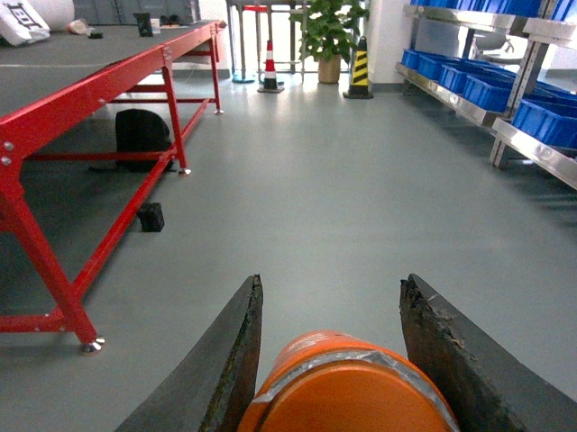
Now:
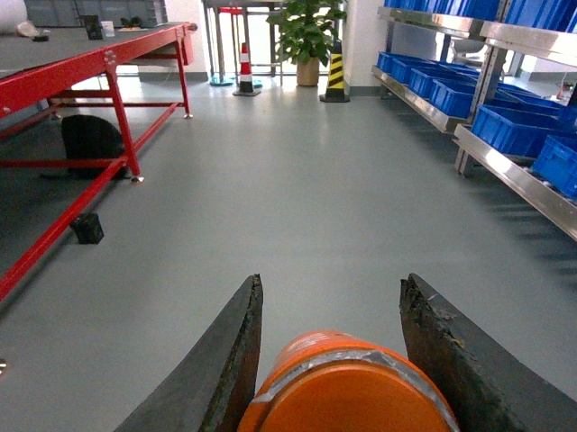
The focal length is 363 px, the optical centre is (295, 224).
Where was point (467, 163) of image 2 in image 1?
[503, 156]
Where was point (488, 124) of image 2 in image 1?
[530, 117]
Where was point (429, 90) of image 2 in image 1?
[462, 85]
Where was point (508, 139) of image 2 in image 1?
[552, 131]
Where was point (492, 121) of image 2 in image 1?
[535, 114]
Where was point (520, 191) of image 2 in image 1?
[568, 180]
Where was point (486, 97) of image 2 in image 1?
[525, 92]
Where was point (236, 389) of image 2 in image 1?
on the gripper
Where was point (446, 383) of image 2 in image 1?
on the gripper
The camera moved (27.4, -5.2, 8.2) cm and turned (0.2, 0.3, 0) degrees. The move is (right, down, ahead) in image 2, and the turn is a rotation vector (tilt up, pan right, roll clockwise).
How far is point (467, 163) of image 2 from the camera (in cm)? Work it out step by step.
In image 1: (503, 156)
Lens distortion: small
Corrected for the turn = (503, 156) rotated by (-0.2, -0.3, 0) degrees = (500, 158)
Disparity in x = 500 - 467 = 33 px
Pixels from centre = 500 - 295 = 205 px
Depth = (focal length × move right - pixels from centre × move ahead) / disparity = (363 × 27.4 - 205 × 8.2) / 33 = (9946.2 - 1681) / 33 = 8265.2 / 33 = 250.5 cm
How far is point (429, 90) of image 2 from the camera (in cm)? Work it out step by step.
In image 1: (462, 85)
Lens distortion: small
Corrected for the turn = (462, 85) rotated by (-0.2, -0.3, 0) degrees = (459, 87)
Disparity in x = 459 - 429 = 30 px
Pixels from centre = 459 - 295 = 164 px
Depth = (focal length × move right - pixels from centre × move ahead) / disparity = (363 × 27.4 - 164 × 8.2) / 30 = (9946.2 - 1344.8) / 30 = 8601.4 / 30 = 286.7 cm
